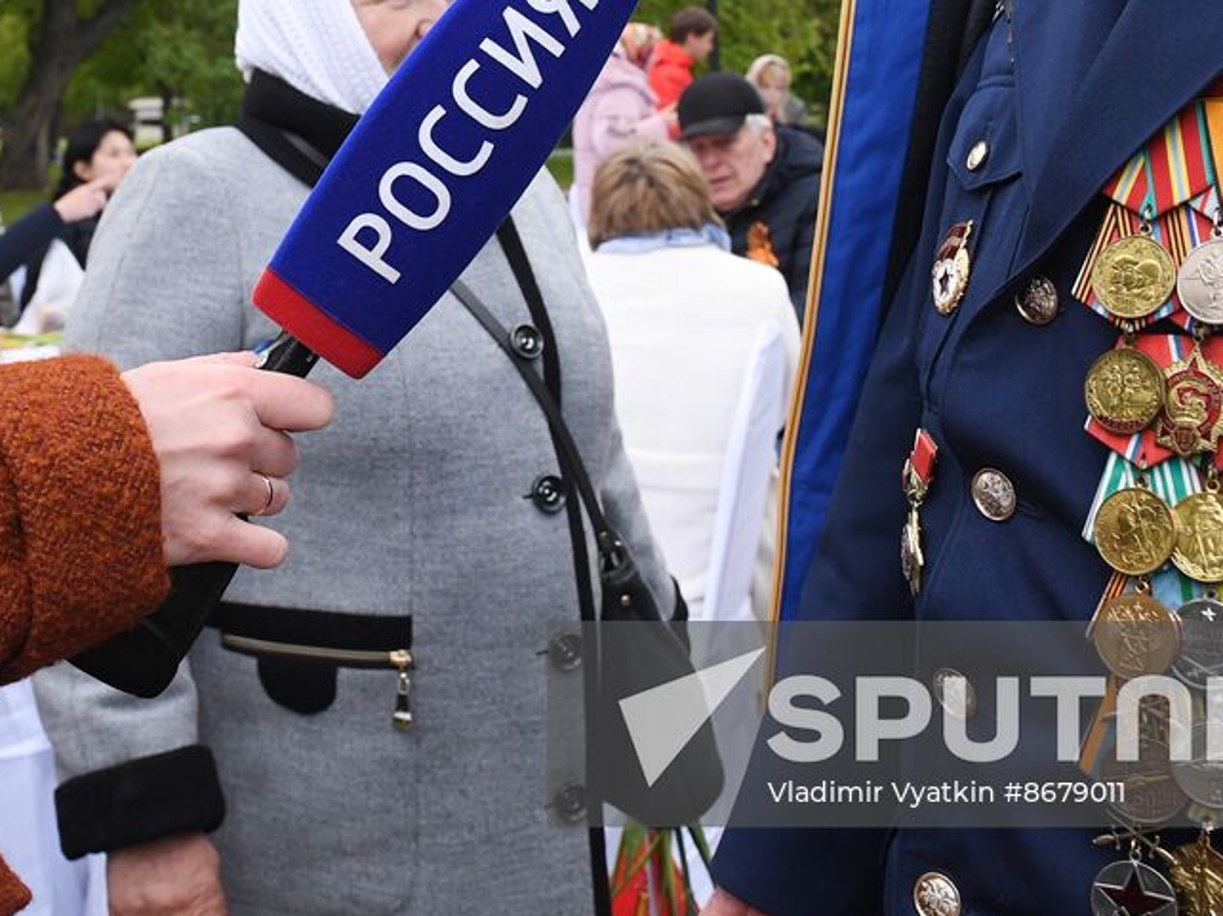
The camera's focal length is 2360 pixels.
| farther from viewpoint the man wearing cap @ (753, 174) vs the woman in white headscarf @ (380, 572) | The man wearing cap |
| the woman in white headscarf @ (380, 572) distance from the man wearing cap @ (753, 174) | 2.31 m |
